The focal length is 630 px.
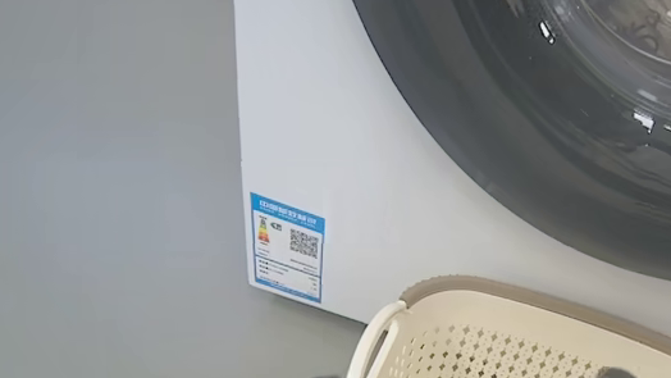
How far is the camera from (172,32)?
1.02 metres

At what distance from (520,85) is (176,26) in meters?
0.76

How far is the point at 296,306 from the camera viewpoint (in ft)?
2.01

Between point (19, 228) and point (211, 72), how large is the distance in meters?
0.36

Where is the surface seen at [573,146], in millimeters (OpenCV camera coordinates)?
(142, -27, 369)

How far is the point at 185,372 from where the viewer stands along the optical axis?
0.55 m

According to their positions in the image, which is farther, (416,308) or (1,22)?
(1,22)

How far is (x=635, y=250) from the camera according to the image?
374mm

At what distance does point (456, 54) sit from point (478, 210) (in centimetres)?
13.0

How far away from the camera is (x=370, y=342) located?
15.82 inches

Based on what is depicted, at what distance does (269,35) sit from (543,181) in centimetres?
20.4

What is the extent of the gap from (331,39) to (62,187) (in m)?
0.41

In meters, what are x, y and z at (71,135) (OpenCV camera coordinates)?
(-0.286, -0.055, 0.794)

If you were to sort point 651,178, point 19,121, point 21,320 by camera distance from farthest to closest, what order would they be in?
point 19,121
point 21,320
point 651,178

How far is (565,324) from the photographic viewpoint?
46.6 centimetres

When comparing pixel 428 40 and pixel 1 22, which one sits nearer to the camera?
pixel 428 40

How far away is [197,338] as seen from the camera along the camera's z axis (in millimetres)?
576

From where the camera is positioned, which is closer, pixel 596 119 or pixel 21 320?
pixel 596 119

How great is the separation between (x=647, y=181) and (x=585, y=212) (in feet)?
0.14

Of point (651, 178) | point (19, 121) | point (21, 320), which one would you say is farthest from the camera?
point (19, 121)

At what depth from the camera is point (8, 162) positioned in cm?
74.5

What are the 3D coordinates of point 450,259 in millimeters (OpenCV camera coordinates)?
(90, 55, 493)

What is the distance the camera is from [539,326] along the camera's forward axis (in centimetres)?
47.3
